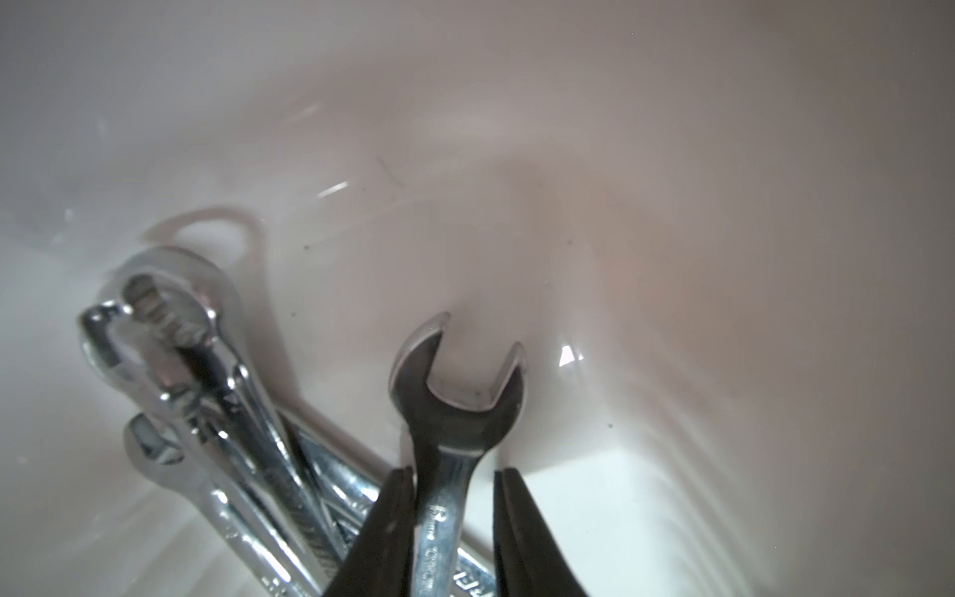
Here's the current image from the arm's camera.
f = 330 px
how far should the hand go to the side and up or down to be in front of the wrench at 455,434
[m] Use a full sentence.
To point right at the wrench at 455,434, I need to shift 0.003 m to the left and 0.022 m up.
